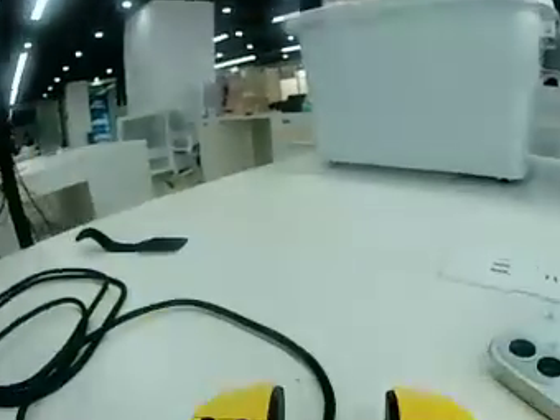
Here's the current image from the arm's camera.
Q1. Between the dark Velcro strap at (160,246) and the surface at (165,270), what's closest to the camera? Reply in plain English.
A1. The surface at (165,270) is closer.

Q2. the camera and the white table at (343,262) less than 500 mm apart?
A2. Yes

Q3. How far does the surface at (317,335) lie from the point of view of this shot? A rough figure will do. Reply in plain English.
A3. The depth is 182 mm.

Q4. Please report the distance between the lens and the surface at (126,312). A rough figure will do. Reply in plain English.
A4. 224 mm or so.

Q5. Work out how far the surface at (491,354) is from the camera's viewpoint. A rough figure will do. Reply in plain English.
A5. Roughly 127 mm from the viewpoint.

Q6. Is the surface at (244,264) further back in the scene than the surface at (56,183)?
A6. No

